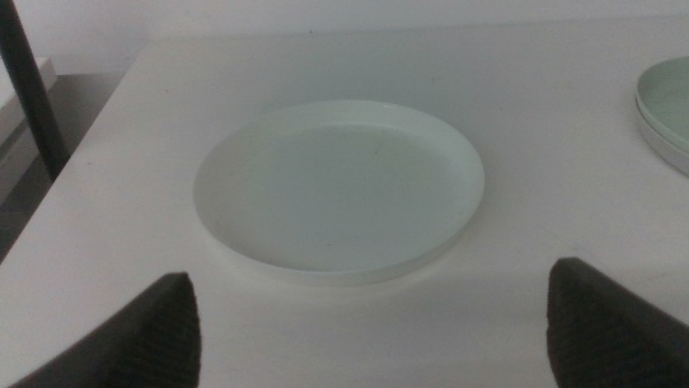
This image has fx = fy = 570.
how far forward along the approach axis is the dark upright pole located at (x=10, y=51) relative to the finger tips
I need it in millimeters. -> 278 mm
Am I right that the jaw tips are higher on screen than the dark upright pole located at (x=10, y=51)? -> no
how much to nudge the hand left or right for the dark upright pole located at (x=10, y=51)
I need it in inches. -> 9.1 in left
